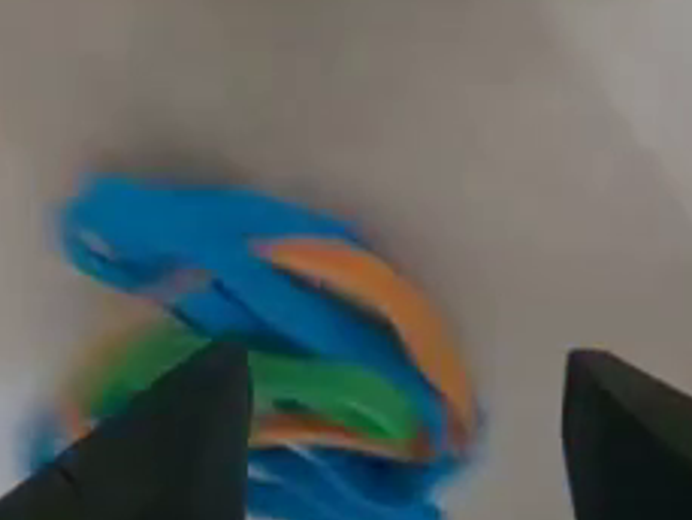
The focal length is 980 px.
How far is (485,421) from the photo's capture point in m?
0.17

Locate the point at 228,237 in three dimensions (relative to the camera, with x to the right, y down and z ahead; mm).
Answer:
(-16, -3, 136)

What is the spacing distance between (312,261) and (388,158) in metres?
0.02

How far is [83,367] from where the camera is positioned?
6.35 inches

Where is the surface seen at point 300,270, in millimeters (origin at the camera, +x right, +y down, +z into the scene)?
(-6, 1, 136)

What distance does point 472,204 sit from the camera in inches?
5.69

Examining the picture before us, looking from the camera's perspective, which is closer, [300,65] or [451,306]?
[300,65]

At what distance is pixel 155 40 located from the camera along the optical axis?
0.420 feet

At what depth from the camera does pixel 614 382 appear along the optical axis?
3.76 inches

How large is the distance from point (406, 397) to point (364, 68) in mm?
50

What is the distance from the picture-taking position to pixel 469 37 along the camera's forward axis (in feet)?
0.42

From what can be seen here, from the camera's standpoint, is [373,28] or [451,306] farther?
[451,306]

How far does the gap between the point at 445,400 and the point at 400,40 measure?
55mm

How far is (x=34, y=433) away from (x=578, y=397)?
0.340 feet

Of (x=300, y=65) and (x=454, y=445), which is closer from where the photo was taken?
(x=300, y=65)

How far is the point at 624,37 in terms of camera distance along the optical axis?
0.427 ft

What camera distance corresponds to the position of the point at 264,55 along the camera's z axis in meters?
0.13

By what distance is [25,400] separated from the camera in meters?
0.17

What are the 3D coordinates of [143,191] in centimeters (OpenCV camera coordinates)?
(-2.8, -1.0, 13.6)

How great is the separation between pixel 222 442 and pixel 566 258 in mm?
82

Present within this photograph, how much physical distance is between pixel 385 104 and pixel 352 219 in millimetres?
20
